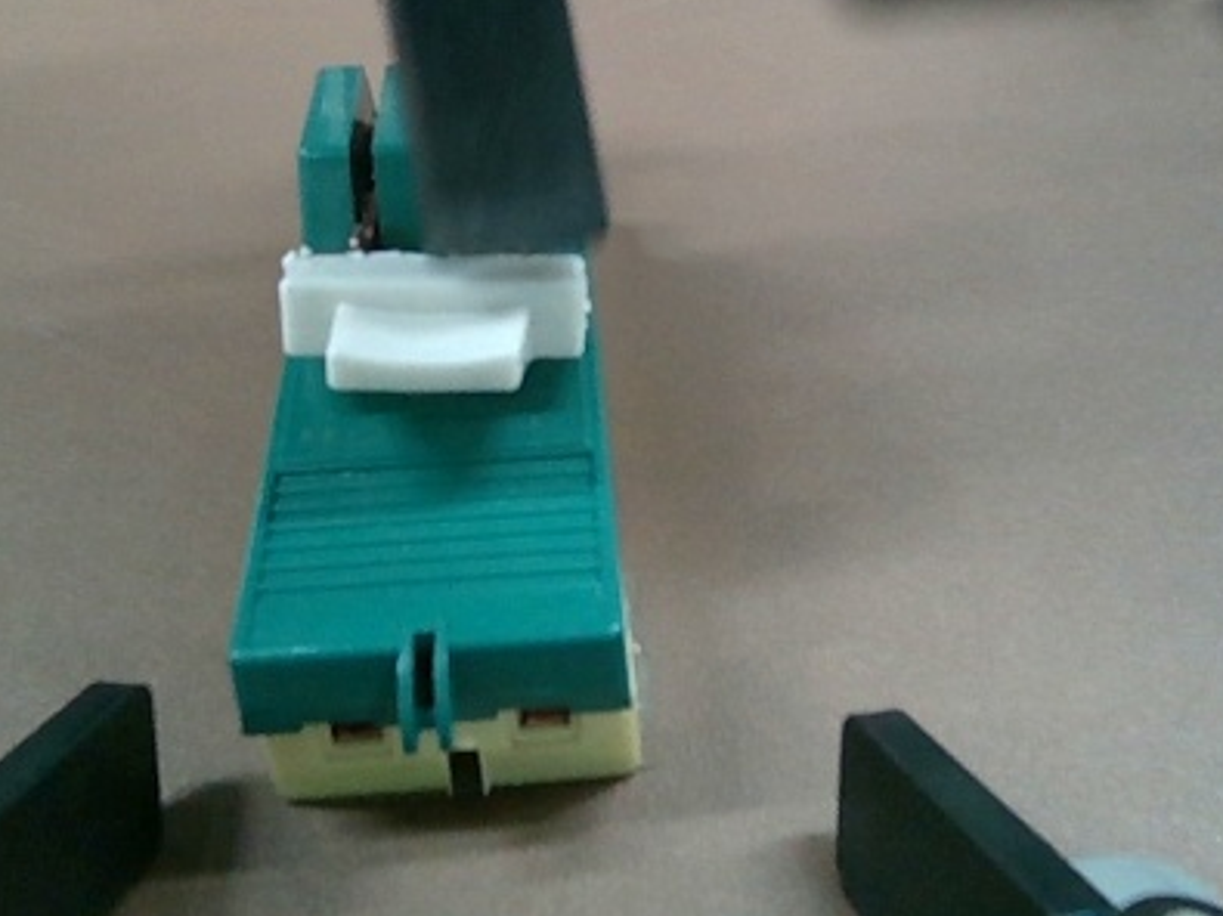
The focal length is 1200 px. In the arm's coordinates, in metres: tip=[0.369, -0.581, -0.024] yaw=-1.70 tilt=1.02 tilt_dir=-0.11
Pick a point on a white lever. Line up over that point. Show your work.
White lever: pixel (431, 320)
Going straight down, the gripper lands at: (507, 742)
Error right in the picture ≈ -0.006 m
Error up in the picture ≈ 0.020 m
Picture right, in the arm's axes = (cos(yaw), sin(yaw)) = (cos(-1.70), sin(-1.70)) = (-0.129, -0.992)
Picture up, in the arm's axes = (-sin(yaw), cos(yaw)) = (0.992, -0.129)
Move = error right × picture right + error up × picture up = -0.006 × (-0.129, -0.992) + 0.020 × (0.992, -0.129) = (0.021, 0.003) m
New position = tip + move = (0.369, -0.581) + (0.021, 0.003) = (0.390, -0.578) m
Length of the move = √(0.021² + 0.003²) = 0.021 m
Lined up to begin with (within 0.02 m)? 0.021 ≥ 0.02, so no
